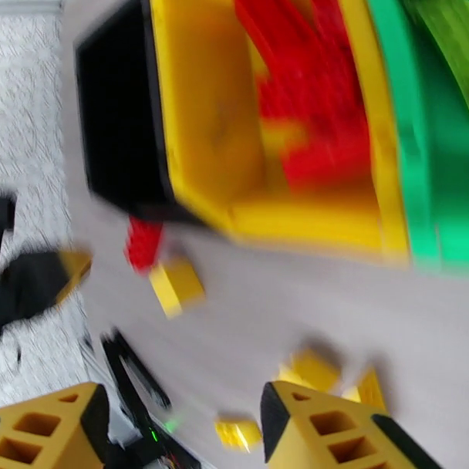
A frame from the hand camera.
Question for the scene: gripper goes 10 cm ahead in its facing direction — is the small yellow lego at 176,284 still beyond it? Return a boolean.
true
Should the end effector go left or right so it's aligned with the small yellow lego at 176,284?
left
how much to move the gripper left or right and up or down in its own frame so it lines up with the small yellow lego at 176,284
left 1.5 cm, down 8.9 cm
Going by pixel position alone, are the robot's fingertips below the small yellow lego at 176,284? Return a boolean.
true
